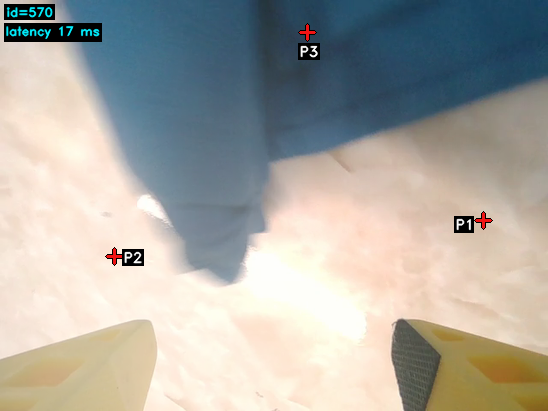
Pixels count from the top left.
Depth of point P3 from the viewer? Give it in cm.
About 13.6 cm.

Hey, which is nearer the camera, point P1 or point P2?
Point P1.

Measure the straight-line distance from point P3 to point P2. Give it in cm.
About 15.5 cm.

